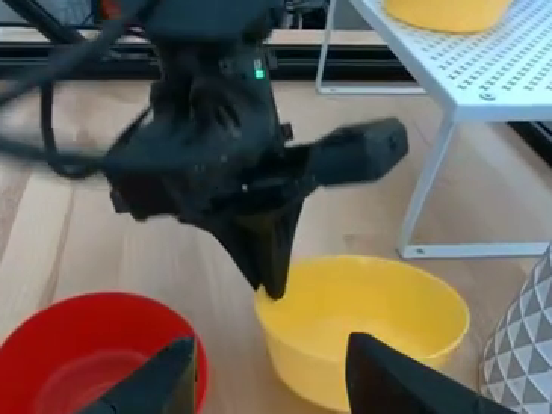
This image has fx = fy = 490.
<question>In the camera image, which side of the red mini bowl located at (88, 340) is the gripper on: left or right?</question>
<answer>Right.</answer>
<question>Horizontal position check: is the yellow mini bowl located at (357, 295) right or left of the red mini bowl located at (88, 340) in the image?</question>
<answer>Right.</answer>
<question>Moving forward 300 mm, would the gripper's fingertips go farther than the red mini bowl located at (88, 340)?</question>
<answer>Yes.</answer>
